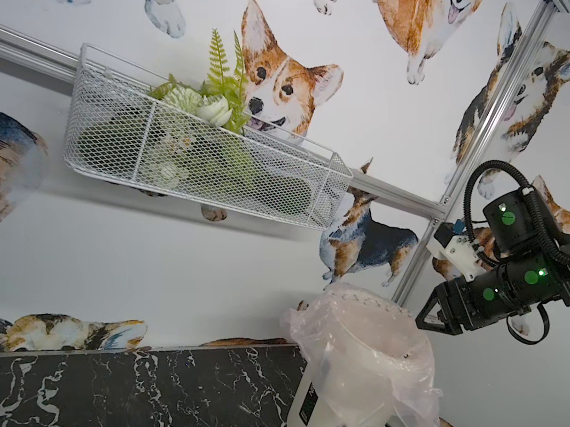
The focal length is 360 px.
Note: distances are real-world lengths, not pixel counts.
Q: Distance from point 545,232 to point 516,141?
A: About 56.5 centimetres.
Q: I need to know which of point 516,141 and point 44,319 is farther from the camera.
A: Point 516,141 is deeper.
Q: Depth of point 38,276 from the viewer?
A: Point 38,276 sits about 63.8 centimetres away.
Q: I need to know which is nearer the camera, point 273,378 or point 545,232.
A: Point 545,232, I think.
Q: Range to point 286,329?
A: Around 58.7 centimetres.
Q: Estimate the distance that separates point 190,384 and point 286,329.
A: I get 21.3 centimetres.
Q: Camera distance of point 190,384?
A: I'd say 66.1 centimetres.
